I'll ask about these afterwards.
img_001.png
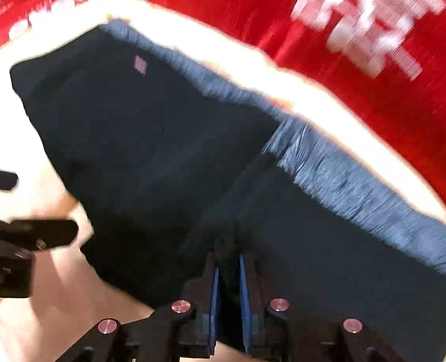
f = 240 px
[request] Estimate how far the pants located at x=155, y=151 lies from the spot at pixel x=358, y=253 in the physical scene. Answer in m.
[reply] About 0.18 m
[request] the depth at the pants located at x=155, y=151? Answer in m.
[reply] About 0.20 m
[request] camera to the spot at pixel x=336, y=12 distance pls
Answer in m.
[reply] About 0.18 m
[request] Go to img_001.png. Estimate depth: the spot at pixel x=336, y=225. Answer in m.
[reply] About 0.16 m
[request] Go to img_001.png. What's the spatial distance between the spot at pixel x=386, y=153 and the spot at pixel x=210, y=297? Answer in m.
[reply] About 0.27 m
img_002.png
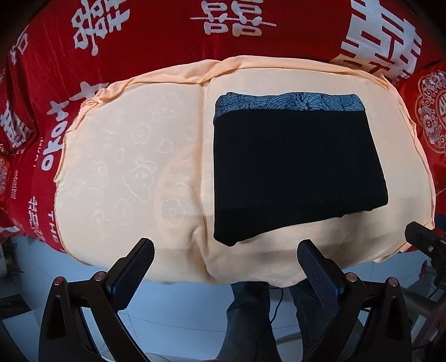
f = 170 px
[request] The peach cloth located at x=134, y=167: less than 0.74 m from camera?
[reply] Yes
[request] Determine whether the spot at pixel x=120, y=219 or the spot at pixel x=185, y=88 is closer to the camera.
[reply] The spot at pixel x=120, y=219
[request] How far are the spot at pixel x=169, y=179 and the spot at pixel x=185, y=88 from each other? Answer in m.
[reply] About 0.23 m
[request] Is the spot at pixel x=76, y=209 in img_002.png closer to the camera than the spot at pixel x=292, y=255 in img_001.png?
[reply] No
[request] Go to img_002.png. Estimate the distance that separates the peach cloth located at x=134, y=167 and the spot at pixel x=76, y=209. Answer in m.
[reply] About 0.21 m
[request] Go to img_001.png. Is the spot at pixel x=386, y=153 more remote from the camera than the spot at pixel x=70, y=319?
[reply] Yes
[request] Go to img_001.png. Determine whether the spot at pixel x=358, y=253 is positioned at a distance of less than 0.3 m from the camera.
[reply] Yes
